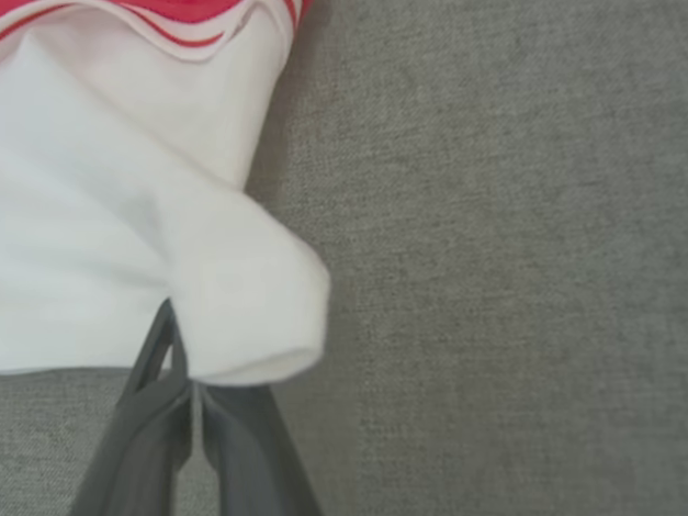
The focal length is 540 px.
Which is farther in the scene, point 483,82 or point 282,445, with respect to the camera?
point 483,82

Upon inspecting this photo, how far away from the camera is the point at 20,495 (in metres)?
0.120

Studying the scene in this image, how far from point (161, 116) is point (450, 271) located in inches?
2.88

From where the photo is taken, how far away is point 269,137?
127 millimetres

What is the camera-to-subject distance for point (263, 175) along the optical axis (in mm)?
125

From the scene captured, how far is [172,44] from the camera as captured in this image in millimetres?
125

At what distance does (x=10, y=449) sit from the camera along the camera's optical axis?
0.122 m

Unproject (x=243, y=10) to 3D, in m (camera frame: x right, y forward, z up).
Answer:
(-0.024, 0.125, 0.059)

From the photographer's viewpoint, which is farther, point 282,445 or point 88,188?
point 88,188

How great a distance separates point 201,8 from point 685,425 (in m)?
0.134

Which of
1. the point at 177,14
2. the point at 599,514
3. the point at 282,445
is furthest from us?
the point at 177,14

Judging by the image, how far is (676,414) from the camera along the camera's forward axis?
108 millimetres

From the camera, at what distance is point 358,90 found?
129 mm

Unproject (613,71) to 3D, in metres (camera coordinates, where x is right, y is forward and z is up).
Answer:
(0.054, 0.123, 0.038)

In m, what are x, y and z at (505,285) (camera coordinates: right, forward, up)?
(0.031, 0.116, -0.006)

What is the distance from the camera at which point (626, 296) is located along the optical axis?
0.113m

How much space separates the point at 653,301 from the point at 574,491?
0.123ft

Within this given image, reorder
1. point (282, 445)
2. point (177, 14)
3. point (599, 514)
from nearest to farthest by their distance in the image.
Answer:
point (282, 445) < point (599, 514) < point (177, 14)

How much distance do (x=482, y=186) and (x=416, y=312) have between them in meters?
0.029

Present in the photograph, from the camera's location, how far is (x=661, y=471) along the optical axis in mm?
107

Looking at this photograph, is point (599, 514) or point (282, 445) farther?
point (599, 514)

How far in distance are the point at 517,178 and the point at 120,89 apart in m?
0.092

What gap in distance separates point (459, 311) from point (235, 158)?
5.6 cm
